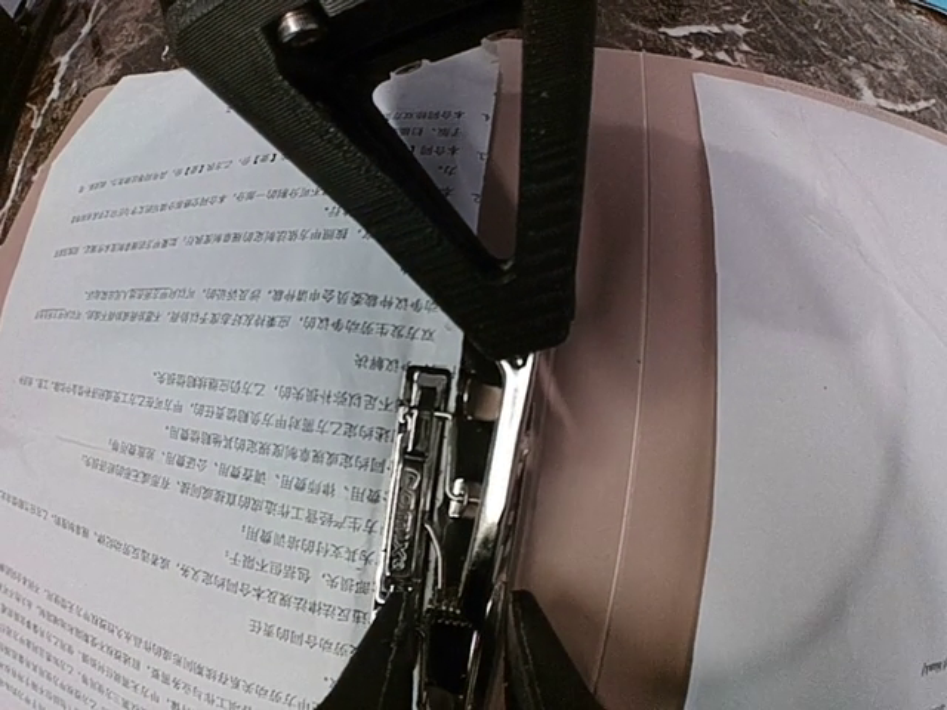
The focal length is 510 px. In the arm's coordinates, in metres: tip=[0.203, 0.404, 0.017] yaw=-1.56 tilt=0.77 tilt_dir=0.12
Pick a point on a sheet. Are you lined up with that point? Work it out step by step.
Sheet: pixel (209, 333)
Where the gripper would land, going straight down: (464, 609)
Offset right in the picture ≈ -0.071 m
Offset up in the picture ≈ 0.066 m
Picture right, in the arm's axes = (cos(yaw), sin(yaw)) = (cos(-1.56), sin(-1.56)) = (0.011, -1.000)
Picture up, in the arm's axes = (-sin(yaw), cos(yaw)) = (1.000, 0.011)
Move = offset right · picture right + offset up · picture up = -0.071 · (0.011, -1.000) + 0.066 · (1.000, 0.011) = (0.065, 0.072) m
Goal = tip + move = (0.203, 0.404) + (0.065, 0.072) = (0.268, 0.476) m
Distance to move = √(0.065² + 0.072²) = 0.097 m
Lined up (within 0.02 m)? 0.097 ≥ 0.02, so no
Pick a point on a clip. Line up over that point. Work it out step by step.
Clip: pixel (459, 462)
Where the gripper would land, going straight down: (464, 609)
Offset right in the picture ≈ -0.001 m
Offset up in the picture ≈ 0.032 m
Picture right, in the arm's axes = (cos(yaw), sin(yaw)) = (cos(-1.56), sin(-1.56)) = (0.011, -1.000)
Picture up, in the arm's axes = (-sin(yaw), cos(yaw)) = (1.000, 0.011)
Move = offset right · picture right + offset up · picture up = -0.001 · (0.011, -1.000) + 0.032 · (1.000, 0.011) = (0.032, 0.001) m
Goal = tip + move = (0.203, 0.404) + (0.032, 0.001) = (0.235, 0.405) m
Distance to move = √(0.032² + 0.001²) = 0.032 m
Lined up before moving (within 0.02 m)? 0.032 ≥ 0.02, so no
